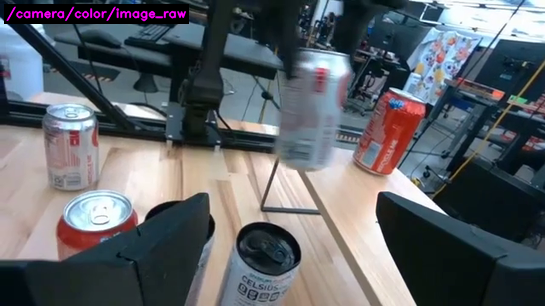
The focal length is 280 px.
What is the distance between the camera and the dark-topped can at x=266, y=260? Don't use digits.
eight inches

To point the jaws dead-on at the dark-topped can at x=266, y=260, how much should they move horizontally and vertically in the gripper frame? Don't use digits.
left: one inch, then down: four inches

